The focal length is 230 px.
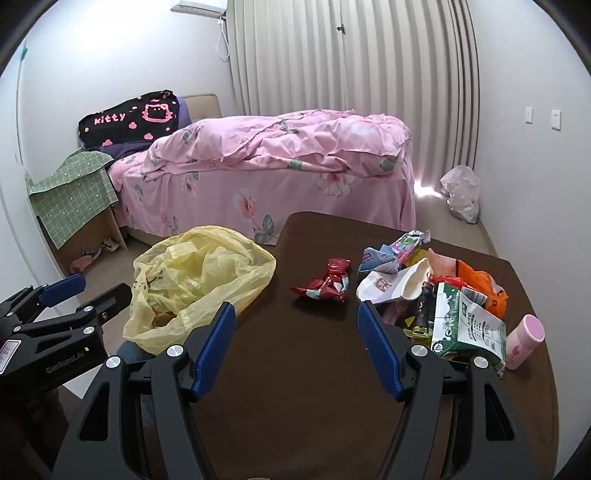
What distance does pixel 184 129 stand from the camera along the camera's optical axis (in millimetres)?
746

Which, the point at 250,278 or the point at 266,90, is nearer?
the point at 250,278

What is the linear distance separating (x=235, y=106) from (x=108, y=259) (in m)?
2.314

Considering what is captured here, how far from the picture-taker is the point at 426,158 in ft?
6.105

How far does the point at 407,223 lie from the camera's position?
584mm

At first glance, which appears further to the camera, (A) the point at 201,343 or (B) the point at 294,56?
(B) the point at 294,56

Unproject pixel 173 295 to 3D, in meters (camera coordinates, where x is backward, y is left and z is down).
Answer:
(-0.350, 0.213, 0.083)

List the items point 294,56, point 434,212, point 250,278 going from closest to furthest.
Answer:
point 250,278, point 434,212, point 294,56

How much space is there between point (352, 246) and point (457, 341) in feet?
0.894

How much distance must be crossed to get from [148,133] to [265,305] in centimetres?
200.0

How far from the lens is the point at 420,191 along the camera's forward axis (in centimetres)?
198.6

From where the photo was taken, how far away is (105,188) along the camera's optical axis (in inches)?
42.88

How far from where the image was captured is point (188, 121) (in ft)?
5.883

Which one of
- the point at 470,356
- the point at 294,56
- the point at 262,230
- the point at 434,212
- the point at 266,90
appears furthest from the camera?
the point at 266,90

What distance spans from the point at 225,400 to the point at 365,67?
250.9cm

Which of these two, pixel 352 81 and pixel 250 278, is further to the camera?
pixel 352 81

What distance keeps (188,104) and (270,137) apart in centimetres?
188.2

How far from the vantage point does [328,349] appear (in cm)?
24.1

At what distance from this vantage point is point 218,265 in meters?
0.320

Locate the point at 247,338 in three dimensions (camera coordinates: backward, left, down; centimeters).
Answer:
(-24.7, 5.7, 10.5)

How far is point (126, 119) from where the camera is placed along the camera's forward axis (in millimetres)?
1266

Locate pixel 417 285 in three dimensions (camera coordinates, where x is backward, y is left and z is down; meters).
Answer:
(-0.229, -0.137, 0.043)

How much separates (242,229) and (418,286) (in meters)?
0.675
